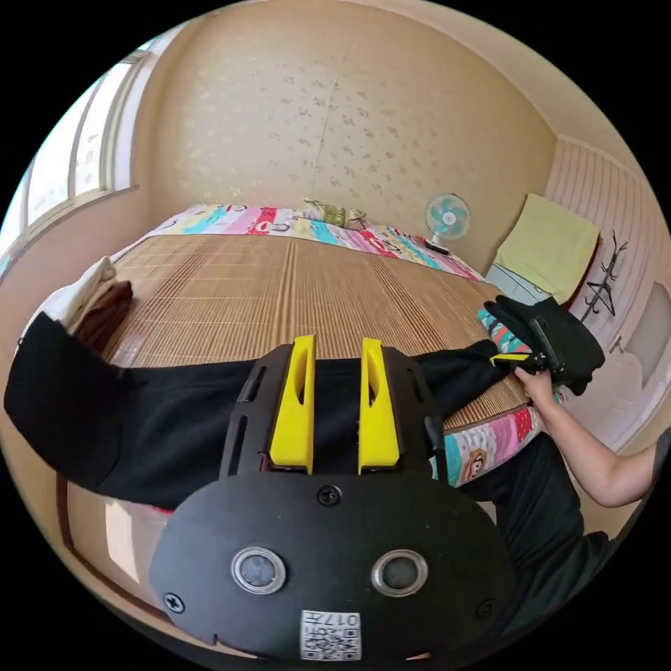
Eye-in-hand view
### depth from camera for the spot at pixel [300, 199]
114.4cm

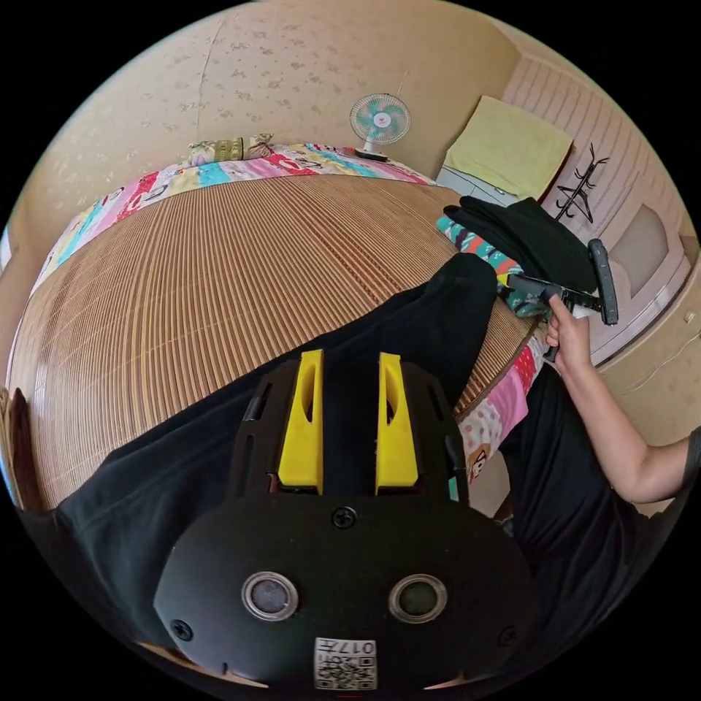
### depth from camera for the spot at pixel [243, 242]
26.7cm

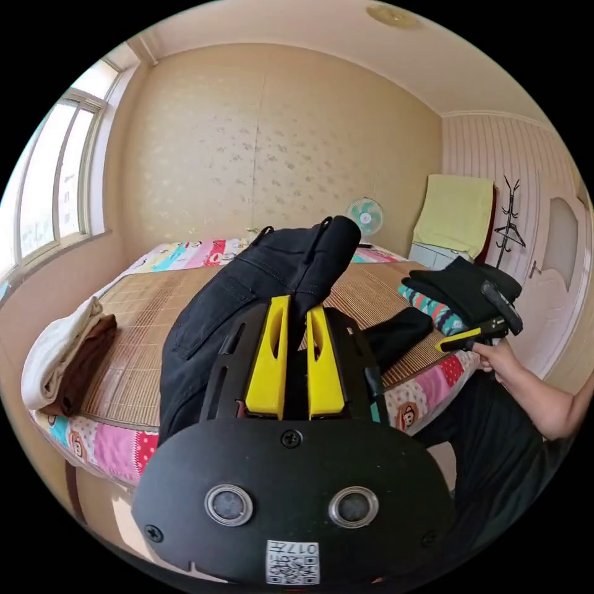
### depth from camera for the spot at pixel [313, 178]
130.4cm

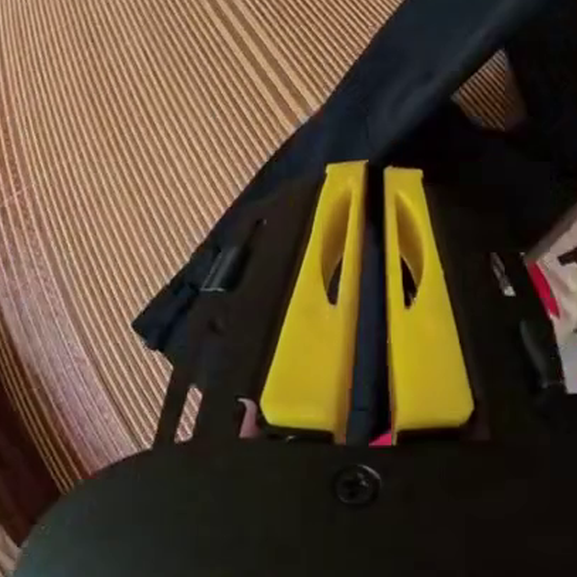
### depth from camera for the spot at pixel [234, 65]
33.6cm

